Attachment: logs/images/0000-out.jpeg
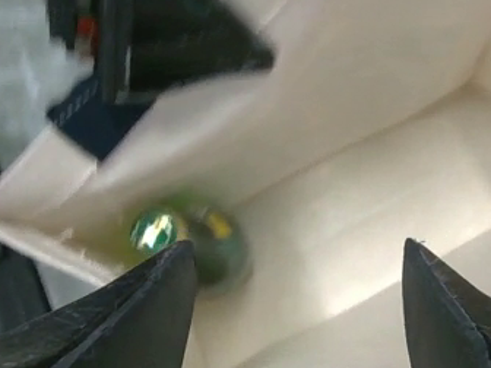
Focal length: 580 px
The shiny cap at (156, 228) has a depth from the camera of 12.2 inches.
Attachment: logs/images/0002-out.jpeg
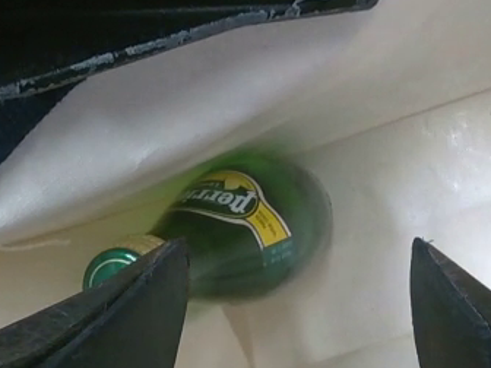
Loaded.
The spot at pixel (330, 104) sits 10.0 inches from the camera.
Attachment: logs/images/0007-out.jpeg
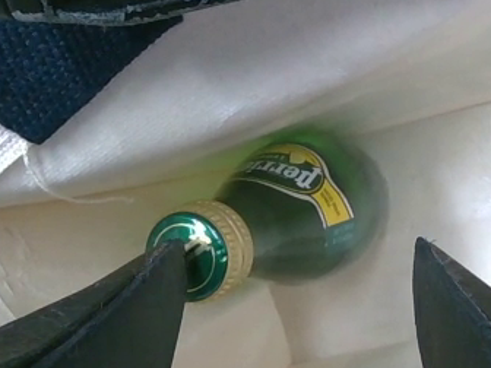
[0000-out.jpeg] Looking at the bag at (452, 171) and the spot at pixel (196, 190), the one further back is the bag at (452, 171).
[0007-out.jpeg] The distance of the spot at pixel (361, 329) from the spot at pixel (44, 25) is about 10.6 inches.
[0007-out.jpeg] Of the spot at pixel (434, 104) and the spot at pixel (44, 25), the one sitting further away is the spot at pixel (434, 104).
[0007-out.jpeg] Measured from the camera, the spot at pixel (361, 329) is 12.9 inches away.
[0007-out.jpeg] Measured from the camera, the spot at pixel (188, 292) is 6.3 inches away.
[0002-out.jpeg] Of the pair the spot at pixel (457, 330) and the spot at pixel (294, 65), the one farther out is the spot at pixel (294, 65).
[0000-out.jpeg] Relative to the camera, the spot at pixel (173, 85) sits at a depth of 10.5 inches.
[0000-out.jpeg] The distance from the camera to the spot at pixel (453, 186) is 18.6 inches.
